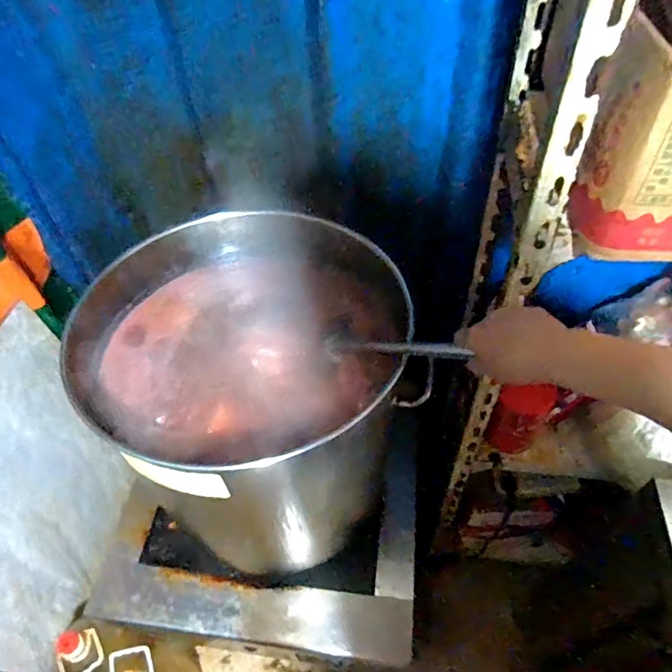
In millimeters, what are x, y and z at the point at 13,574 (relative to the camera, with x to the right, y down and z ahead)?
(-682, 505, 956)

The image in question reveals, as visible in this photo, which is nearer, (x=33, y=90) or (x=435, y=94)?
(x=435, y=94)

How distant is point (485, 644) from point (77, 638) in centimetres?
94.6

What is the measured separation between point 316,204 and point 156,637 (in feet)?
3.588

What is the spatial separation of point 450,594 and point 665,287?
2.797 feet

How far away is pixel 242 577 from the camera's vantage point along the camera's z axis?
3.054 ft

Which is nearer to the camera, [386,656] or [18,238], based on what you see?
[386,656]

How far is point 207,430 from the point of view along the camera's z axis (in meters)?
0.694

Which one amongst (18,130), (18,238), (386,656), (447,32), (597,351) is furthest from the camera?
(18,238)

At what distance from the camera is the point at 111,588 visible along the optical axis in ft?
3.152

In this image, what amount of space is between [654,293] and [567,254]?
0.506 metres

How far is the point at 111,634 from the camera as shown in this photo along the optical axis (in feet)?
3.476

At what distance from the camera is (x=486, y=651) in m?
1.136

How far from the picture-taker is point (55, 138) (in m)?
0.982

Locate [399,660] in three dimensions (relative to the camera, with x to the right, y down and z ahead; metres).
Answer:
(0.119, 0.617, 0.871)

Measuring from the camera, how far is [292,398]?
73.4cm

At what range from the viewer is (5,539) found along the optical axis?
37.09 inches

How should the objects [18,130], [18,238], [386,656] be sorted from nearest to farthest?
[386,656]
[18,130]
[18,238]

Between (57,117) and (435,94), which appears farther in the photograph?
(57,117)

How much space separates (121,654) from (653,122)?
1.213 m

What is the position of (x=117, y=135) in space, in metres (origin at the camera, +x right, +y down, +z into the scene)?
(-0.418, -0.373, 0.964)

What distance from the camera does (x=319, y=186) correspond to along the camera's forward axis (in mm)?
927

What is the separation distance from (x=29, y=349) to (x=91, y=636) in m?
0.636
